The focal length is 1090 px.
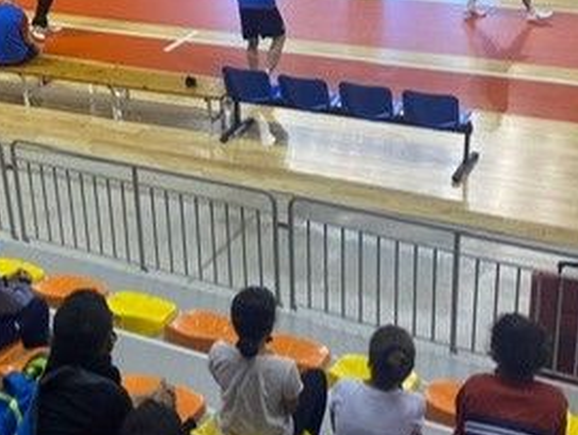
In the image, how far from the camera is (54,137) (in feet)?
32.4

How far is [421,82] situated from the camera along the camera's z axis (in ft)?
35.8

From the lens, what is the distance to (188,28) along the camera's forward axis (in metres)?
12.7

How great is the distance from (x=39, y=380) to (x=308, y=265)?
310 centimetres

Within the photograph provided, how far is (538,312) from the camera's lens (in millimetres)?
5882

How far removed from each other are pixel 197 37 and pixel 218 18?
0.72 m

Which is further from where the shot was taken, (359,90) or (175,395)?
(359,90)

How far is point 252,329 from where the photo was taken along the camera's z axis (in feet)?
14.0

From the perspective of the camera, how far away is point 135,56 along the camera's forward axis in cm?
1183

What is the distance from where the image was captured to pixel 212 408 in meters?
5.15

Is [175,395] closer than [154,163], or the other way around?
[175,395]

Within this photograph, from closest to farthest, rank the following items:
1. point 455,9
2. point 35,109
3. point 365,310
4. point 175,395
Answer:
point 175,395
point 365,310
point 35,109
point 455,9

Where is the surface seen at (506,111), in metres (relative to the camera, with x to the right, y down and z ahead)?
(1.99, -0.98, 10.06)

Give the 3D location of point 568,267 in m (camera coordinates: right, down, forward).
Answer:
(1.51, 0.27, 6.00)

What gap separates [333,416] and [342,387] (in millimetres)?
114

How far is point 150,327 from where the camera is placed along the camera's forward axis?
5.88m

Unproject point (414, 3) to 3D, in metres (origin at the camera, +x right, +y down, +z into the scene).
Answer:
(1.54, -2.62, 13.25)

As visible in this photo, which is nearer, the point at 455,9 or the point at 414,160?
the point at 414,160

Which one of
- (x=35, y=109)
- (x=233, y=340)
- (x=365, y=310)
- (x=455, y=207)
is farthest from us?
(x=35, y=109)

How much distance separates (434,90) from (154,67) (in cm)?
301

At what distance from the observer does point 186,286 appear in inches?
267

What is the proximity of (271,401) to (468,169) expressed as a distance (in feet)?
15.7

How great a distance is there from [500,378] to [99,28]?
32.1 ft
